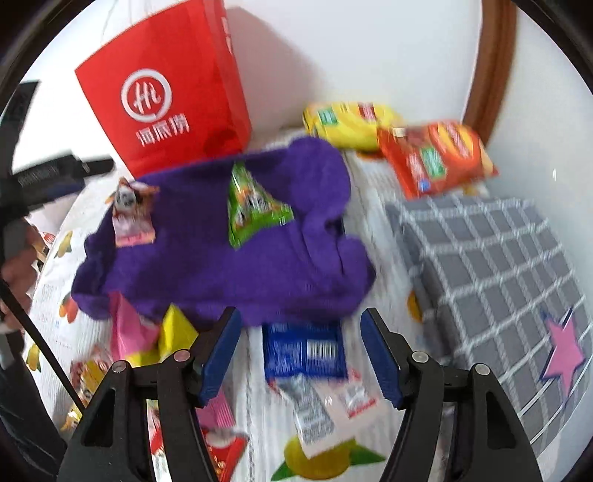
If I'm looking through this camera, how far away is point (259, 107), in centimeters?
I'd say 36 cm.
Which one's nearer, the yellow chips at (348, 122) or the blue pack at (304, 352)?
I'd say the blue pack.
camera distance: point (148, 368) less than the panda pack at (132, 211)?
Yes
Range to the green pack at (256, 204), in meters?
Estimated at 0.22 m.
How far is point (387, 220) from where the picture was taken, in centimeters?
Around 24 cm.
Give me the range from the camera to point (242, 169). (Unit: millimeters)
I'd estimate 218 mm.
